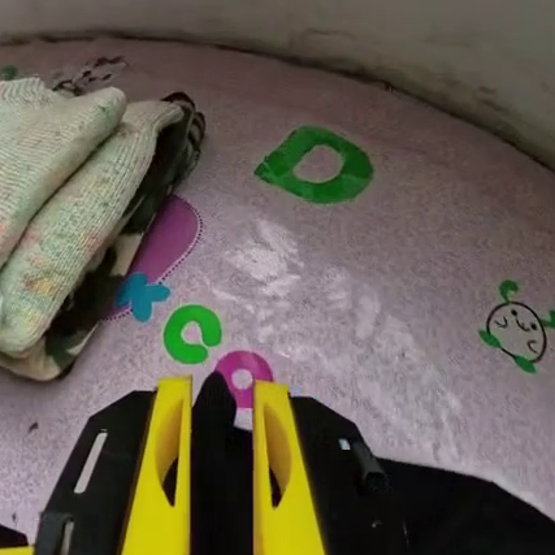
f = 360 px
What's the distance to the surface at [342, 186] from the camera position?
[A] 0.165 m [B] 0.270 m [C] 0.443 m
[B]
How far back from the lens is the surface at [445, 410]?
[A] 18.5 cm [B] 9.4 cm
[A]
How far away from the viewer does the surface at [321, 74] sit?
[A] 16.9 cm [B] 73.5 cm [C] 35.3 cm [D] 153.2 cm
[C]
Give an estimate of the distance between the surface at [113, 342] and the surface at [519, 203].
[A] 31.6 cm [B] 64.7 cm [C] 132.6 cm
[A]
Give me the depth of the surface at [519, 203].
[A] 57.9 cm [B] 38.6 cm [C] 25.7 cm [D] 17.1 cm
[C]
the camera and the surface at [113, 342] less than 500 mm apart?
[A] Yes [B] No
[A]
